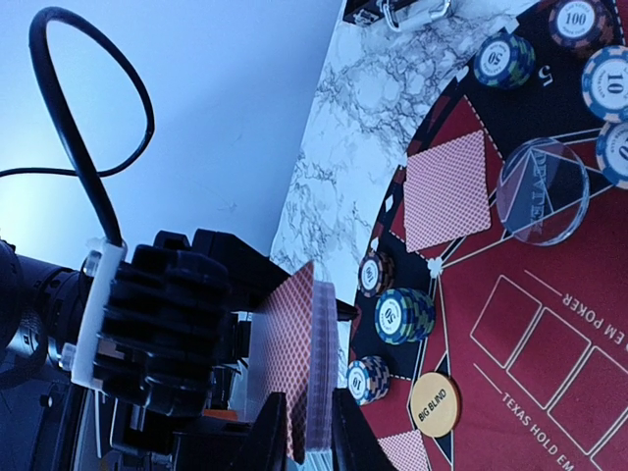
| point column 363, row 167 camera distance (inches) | 14.5 |
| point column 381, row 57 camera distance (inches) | 14.0 |
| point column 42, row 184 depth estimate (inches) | 21.0 |
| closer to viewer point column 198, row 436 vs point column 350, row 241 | point column 198, row 436 |
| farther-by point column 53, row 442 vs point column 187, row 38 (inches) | 96.0 |
